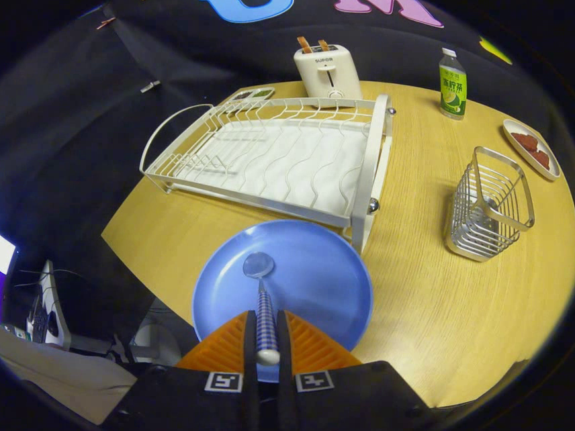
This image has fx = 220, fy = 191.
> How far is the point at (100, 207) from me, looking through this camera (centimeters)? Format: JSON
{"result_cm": 70.1}
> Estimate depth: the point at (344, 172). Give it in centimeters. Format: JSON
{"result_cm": 29.2}
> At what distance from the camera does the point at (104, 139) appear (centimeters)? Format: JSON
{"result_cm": 63.3}
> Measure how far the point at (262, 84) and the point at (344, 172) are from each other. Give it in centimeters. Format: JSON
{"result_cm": 69.1}
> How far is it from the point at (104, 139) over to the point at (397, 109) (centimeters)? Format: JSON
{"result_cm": 103.9}
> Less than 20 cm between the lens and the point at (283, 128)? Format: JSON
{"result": false}
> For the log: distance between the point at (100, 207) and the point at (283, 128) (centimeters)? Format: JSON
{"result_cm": 86.4}
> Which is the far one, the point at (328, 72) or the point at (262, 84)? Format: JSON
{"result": "point at (262, 84)"}
